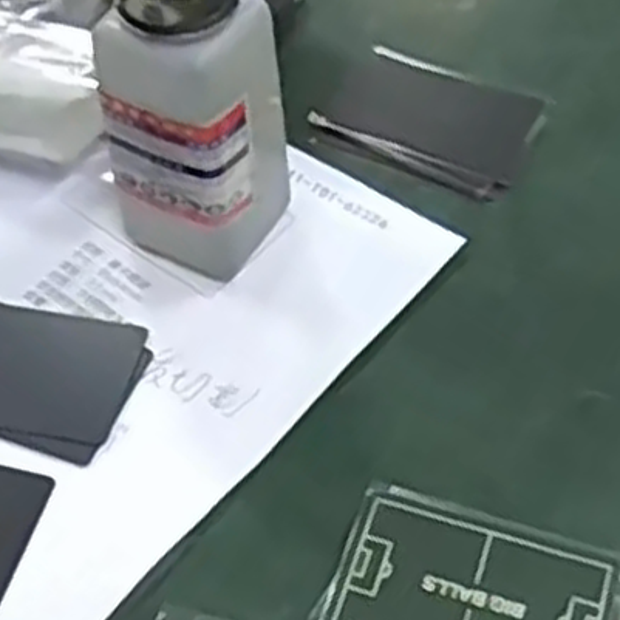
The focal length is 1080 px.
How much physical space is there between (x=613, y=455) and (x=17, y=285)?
0.781 feet

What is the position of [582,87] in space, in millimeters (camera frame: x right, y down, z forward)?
(123, -100, 490)

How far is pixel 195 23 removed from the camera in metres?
0.357

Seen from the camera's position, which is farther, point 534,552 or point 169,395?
point 169,395

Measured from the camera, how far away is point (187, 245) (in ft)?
1.423

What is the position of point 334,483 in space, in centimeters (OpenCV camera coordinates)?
(0.8, 5.9, 36.7)

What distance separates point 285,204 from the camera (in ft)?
1.475

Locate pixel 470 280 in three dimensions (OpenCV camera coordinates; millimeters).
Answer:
(63, -11, 424)

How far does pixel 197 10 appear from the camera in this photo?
0.354 metres

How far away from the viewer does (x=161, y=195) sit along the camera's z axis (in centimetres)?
40.2

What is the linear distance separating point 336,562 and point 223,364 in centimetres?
9.5

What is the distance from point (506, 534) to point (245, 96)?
0.174m

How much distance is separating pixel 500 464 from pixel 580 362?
5.6 cm

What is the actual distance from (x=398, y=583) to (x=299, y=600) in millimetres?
33

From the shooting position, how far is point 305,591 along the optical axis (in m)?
0.344

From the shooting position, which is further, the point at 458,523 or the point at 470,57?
the point at 470,57

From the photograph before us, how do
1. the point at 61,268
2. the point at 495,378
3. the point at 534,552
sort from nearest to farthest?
the point at 534,552 < the point at 495,378 < the point at 61,268

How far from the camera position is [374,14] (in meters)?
0.522

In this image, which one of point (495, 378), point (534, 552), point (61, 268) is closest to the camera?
point (534, 552)

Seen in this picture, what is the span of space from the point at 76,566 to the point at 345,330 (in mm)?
131

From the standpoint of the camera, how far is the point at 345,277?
42.4 centimetres

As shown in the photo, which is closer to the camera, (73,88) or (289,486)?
(289,486)

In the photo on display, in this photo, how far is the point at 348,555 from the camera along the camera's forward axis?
0.345 metres
